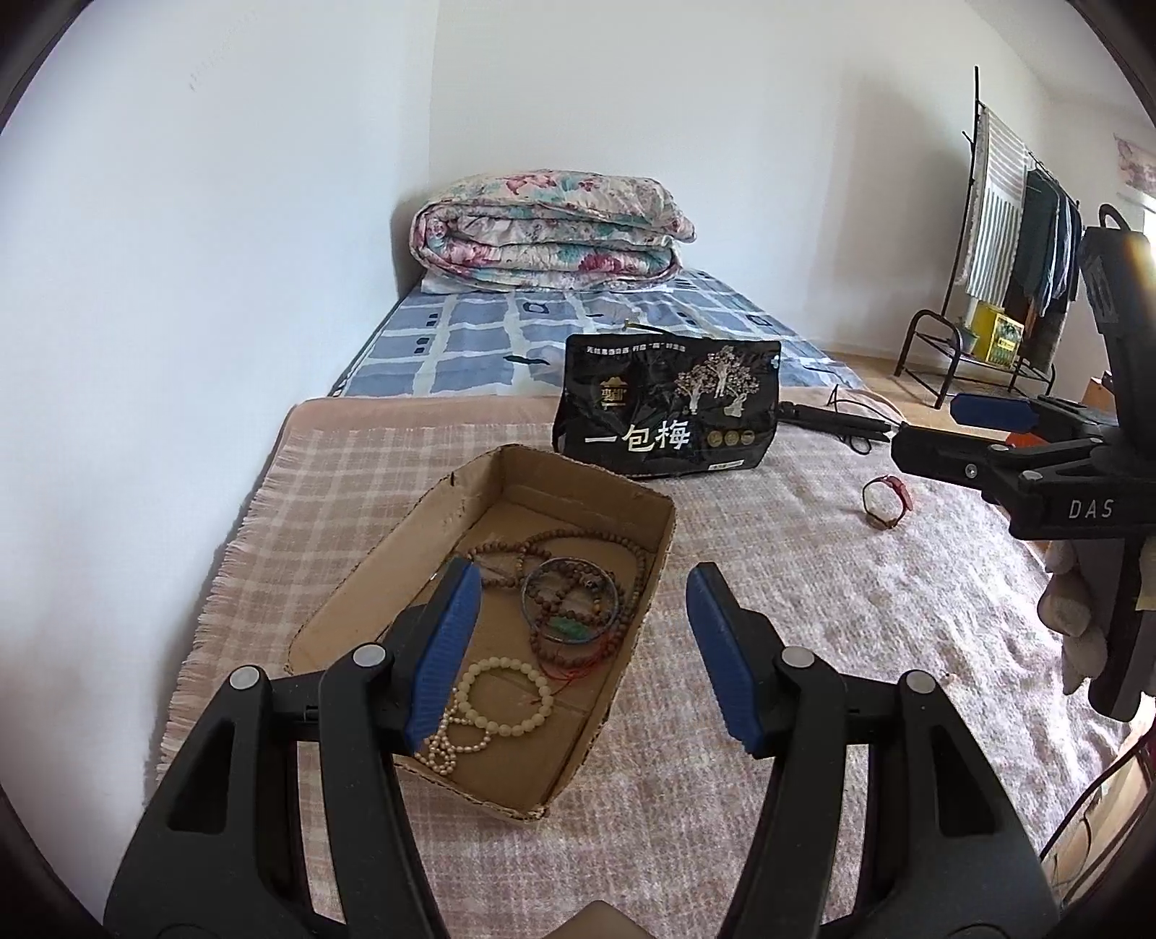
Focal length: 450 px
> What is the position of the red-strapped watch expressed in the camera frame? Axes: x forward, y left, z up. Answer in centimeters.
(45.3, -38.1, -5.7)
